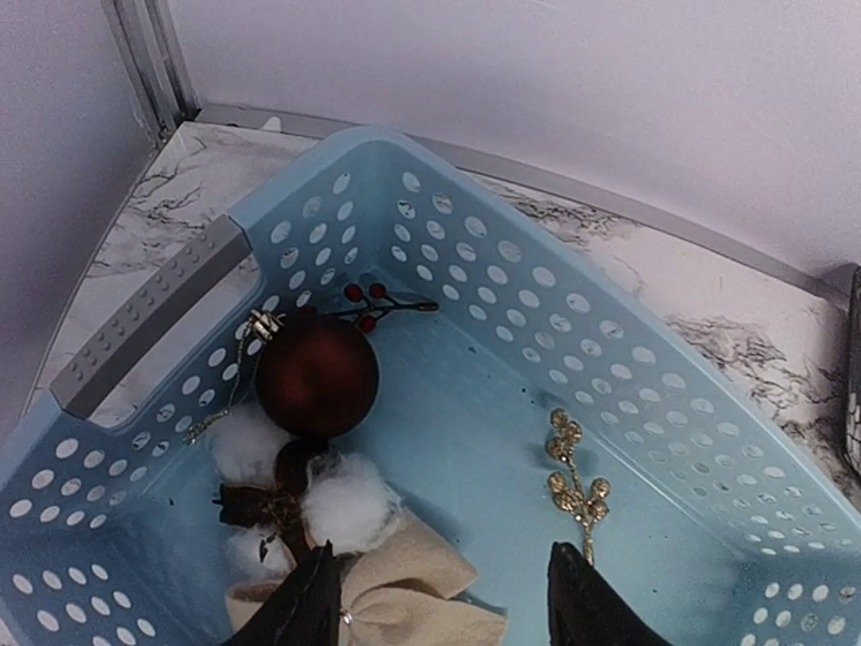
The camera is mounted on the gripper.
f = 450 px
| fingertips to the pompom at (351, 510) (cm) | 7 |
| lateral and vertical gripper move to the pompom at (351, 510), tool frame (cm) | 3 to the left and 4 down |
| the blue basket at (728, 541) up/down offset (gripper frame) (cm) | 9 down |
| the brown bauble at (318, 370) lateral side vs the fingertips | left |
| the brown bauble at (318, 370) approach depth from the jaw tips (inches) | 3 |
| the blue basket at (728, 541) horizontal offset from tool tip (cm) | 15 to the right |
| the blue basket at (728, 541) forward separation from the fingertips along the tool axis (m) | 0.06 |
